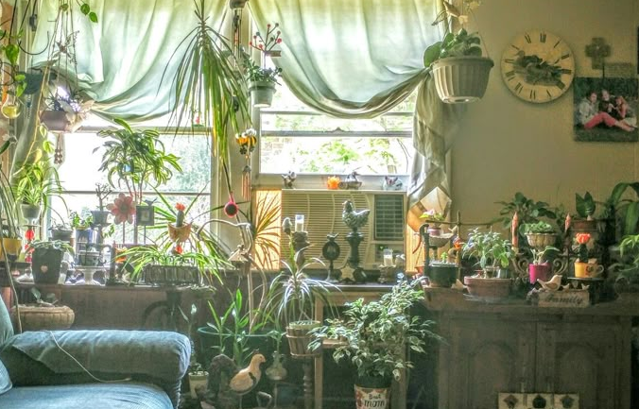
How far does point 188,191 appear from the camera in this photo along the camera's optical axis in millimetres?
4187

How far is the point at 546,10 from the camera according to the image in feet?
13.4

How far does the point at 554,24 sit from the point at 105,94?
2.56 m

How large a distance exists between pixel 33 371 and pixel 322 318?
1.53 meters

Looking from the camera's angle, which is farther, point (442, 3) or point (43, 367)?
point (442, 3)

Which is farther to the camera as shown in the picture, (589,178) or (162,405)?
(589,178)

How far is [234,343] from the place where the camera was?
11.7 feet

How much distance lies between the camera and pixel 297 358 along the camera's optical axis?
3.48 metres

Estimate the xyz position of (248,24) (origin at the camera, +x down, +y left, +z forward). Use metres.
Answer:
(-1.05, 0.41, 4.17)

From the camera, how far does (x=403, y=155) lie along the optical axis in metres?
4.19

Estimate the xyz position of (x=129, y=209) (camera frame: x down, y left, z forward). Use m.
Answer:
(0.02, 0.97, 3.65)

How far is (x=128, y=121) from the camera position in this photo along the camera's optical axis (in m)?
4.04

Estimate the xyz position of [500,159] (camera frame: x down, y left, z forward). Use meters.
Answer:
(-0.26, -1.02, 4.08)

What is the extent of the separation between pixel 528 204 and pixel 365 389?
4.36ft

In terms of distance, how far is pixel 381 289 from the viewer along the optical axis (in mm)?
3754

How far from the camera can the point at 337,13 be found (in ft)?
13.4

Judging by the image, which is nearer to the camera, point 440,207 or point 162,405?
point 162,405

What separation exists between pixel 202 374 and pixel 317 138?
4.87 feet

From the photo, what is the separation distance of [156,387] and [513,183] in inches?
91.9

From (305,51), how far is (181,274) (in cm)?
144

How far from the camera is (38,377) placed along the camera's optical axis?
106 inches
